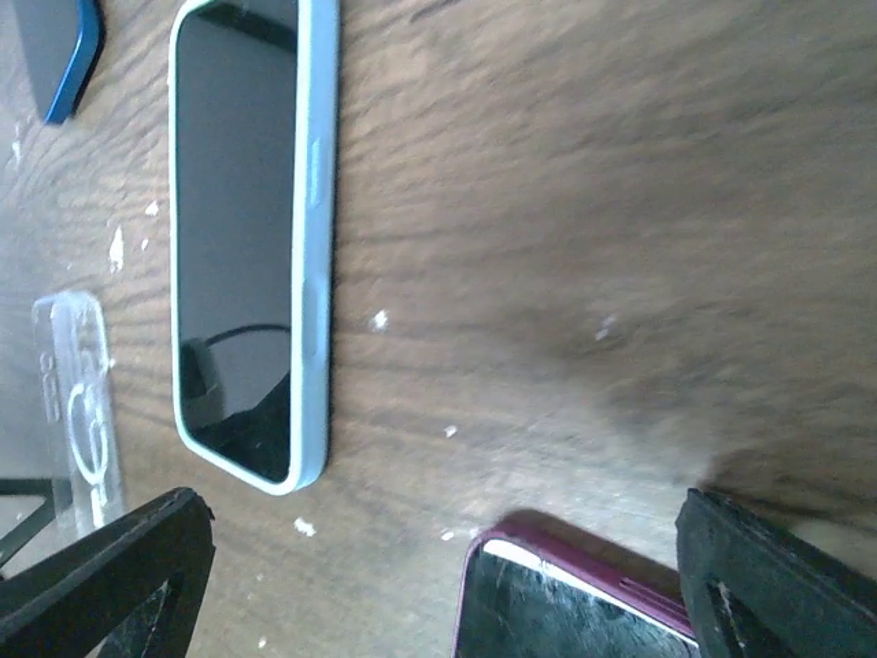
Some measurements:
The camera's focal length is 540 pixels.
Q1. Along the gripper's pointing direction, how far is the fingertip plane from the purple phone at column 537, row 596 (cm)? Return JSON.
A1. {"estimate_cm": 0.9}

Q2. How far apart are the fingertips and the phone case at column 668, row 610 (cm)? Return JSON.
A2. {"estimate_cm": 4.7}

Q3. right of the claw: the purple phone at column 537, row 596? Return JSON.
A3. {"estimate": true}

